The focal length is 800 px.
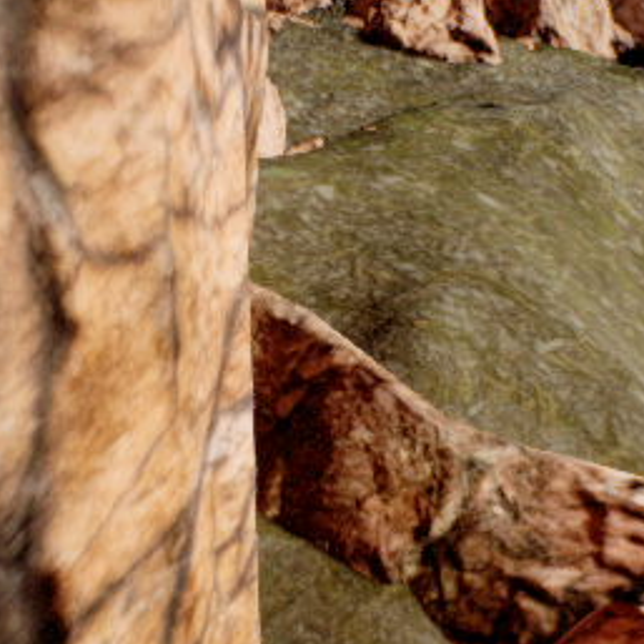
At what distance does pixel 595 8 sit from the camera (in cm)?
7963

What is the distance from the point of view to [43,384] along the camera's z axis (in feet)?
15.5

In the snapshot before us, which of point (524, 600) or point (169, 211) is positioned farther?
point (524, 600)

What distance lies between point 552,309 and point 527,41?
61.6m

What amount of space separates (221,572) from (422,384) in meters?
9.45

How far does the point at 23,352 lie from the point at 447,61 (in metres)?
70.9

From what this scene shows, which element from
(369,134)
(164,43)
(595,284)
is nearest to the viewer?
(164,43)

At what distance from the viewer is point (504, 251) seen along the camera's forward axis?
25.0 m

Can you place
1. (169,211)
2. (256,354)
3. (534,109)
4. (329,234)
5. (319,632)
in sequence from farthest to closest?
(534,109) > (329,234) > (256,354) > (319,632) > (169,211)

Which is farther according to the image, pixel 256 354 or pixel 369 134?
pixel 369 134

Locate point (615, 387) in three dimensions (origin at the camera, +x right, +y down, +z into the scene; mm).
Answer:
(7126, 1591, 19842)

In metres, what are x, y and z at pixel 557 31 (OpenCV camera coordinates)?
(22.38, -27.78, 77.82)

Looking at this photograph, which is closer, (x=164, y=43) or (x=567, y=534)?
(x=164, y=43)

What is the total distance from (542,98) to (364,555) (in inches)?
2195

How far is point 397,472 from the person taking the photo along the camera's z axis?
46.4 feet

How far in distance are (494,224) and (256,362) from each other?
13.6 m

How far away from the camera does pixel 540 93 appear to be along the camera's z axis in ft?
212

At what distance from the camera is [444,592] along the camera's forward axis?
12.6 metres

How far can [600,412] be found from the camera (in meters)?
18.8

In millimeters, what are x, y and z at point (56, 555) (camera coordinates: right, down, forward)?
(-1824, 1594, 5407)

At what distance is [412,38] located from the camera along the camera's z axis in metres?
71.9

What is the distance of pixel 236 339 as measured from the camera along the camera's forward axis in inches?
317

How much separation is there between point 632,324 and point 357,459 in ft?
54.0
